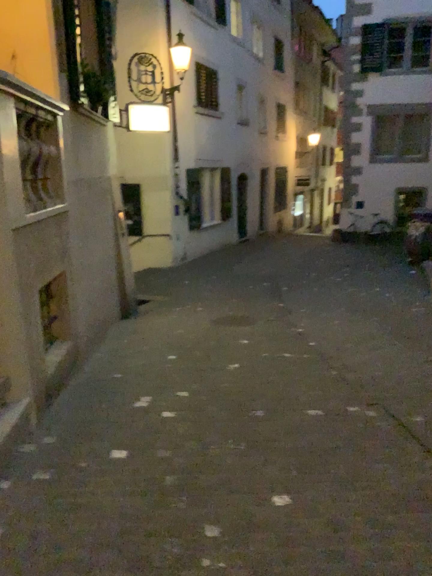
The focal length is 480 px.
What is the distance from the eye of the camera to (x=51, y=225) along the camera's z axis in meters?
3.86

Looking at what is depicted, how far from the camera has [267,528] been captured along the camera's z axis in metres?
2.22

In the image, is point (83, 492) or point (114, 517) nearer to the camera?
point (114, 517)

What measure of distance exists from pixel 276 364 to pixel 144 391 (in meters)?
1.41

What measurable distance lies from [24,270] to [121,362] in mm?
1927

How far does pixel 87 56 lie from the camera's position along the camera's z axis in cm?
466

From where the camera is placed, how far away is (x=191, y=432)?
3227 millimetres

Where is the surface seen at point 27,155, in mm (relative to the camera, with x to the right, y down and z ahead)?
(-1226, -824, 3133)

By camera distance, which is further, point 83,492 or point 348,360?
point 348,360

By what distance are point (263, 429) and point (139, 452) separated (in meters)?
0.86

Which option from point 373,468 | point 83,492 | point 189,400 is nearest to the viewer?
point 83,492

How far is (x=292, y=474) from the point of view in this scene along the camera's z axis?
106 inches

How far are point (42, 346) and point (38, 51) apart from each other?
251 centimetres

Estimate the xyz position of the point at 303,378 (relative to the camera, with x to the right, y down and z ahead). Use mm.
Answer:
(806, 875, 4367)

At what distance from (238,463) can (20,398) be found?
143 cm

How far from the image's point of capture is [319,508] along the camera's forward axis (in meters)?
2.38

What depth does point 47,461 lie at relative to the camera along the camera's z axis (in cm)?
280

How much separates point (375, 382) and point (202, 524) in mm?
2520

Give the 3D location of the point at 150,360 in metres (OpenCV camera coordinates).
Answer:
(-0.65, 0.79, 4.83)

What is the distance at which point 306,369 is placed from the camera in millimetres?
4613

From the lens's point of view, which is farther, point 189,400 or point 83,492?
point 189,400

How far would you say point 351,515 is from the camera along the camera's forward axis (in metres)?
2.33

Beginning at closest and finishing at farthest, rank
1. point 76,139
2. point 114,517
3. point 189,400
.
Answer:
point 114,517
point 189,400
point 76,139
